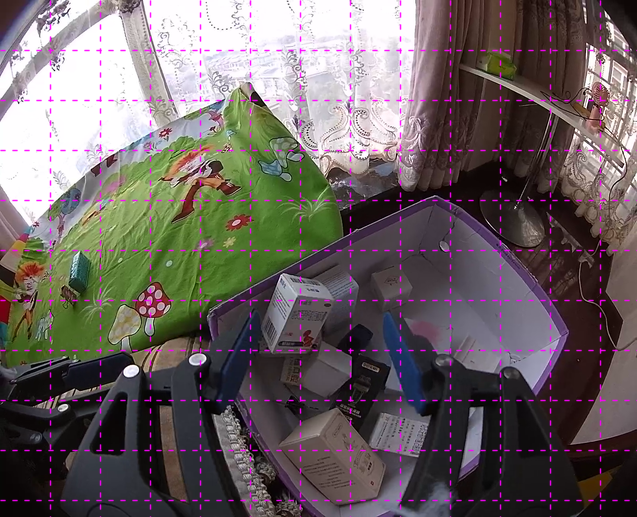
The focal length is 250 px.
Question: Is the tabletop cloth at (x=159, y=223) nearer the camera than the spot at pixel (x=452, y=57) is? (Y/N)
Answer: Y

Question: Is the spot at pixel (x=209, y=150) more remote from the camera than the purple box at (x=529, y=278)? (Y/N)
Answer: Y

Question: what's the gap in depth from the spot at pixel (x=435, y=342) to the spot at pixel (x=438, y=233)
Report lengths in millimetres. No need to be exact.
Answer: Roughly 68 mm.

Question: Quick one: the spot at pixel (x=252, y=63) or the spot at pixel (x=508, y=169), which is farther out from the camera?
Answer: That's the spot at pixel (x=508, y=169).

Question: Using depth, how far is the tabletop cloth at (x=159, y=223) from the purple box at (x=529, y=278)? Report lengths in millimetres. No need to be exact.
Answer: Estimated: 512 mm.

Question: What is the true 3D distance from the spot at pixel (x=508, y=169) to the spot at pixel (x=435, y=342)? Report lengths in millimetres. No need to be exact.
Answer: Around 1532 mm, point to point.

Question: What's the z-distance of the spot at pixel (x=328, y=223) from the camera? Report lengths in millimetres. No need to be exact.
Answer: Maybe 279 mm.

